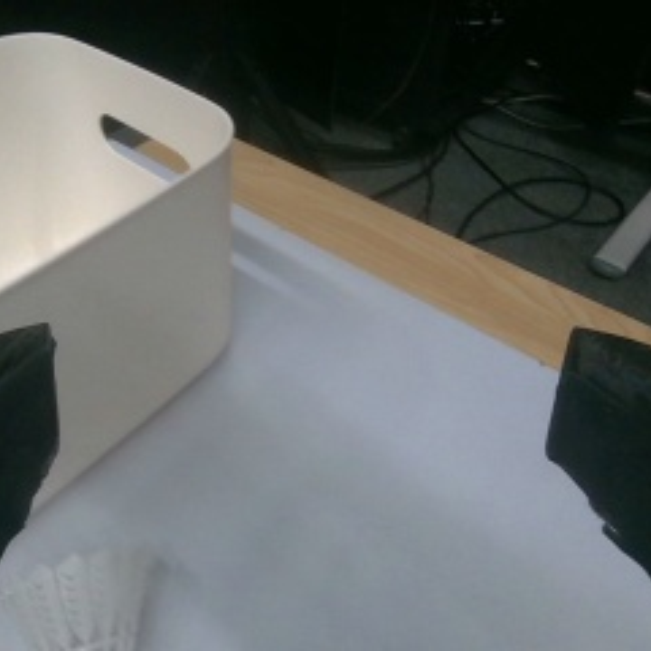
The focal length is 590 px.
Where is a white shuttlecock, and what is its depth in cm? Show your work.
Location: (74, 603)
Edge pixels: (4, 600), (142, 600)
Span in pixels = 142 − 4 = 138 px
Physical span ≈ 5.3 cm
Depth = focal length × physical span ÷ span in pixels = 590 × 5.3 ÷ 138 = 22.7 cm
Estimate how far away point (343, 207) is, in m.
0.497
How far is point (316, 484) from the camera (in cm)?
30.6
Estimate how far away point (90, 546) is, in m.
0.286
